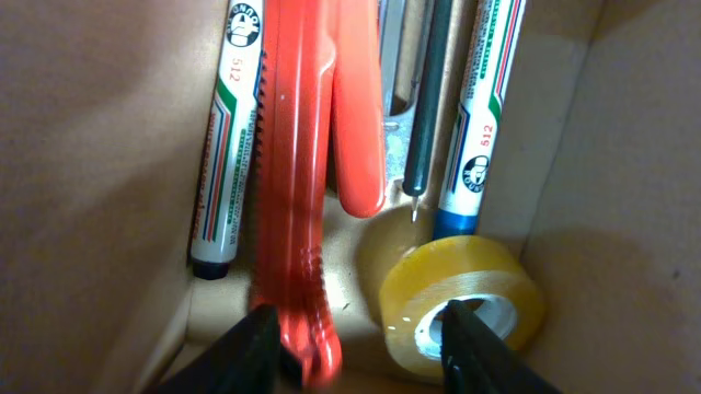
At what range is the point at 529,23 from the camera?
0.131m

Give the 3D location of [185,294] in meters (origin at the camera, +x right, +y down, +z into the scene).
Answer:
(-0.065, 0.038, 0.137)

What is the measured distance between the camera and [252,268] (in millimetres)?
141

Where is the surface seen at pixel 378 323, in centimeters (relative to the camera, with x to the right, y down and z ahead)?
(1.0, 5.3, 15.0)

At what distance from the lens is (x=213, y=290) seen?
0.144 metres

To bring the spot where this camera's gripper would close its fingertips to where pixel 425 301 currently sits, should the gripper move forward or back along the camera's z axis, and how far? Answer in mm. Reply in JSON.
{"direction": "forward", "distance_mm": 20}

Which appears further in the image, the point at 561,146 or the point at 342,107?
the point at 561,146

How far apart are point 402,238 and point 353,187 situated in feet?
0.118

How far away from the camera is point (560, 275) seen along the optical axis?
0.419 feet

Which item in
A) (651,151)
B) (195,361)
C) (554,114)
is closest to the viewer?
(195,361)

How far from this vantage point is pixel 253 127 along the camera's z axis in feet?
0.395

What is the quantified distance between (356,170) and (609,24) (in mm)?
107

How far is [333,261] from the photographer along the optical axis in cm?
14.3

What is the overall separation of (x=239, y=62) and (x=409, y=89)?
5.9 cm

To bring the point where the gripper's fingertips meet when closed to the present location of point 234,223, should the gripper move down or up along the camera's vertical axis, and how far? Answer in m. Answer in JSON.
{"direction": "up", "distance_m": 0.024}

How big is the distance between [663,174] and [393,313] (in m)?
0.090

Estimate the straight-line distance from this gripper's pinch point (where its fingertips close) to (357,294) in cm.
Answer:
5.2

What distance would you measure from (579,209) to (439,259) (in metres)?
0.055

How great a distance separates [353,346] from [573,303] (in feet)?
0.281

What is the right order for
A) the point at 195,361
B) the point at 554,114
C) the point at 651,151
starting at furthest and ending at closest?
the point at 554,114, the point at 651,151, the point at 195,361

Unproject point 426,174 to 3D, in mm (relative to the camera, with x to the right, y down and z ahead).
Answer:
(27, -9, 132)

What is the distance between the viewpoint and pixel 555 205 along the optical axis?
13.6cm

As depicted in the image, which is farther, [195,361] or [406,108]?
[406,108]

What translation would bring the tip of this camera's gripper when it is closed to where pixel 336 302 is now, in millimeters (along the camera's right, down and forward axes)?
(-6, 10, 52)

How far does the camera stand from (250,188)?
0.443ft

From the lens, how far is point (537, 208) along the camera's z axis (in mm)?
145

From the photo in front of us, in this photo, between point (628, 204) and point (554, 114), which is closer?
point (628, 204)
